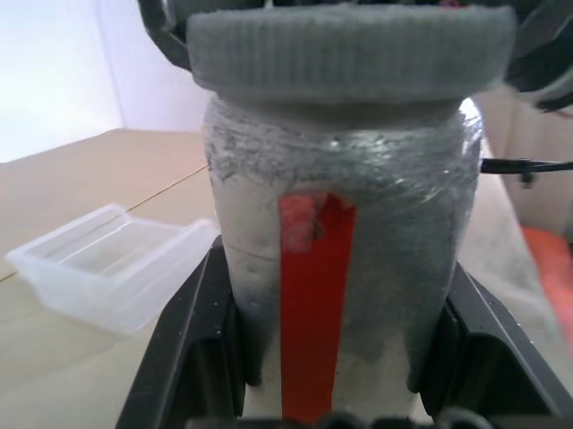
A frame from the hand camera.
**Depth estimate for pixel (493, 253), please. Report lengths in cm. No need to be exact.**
27 centimetres

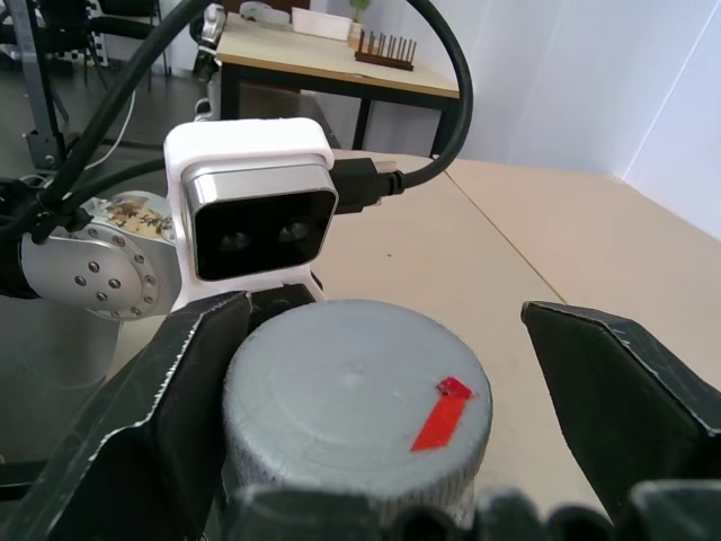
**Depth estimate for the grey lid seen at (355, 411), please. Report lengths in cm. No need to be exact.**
7 centimetres

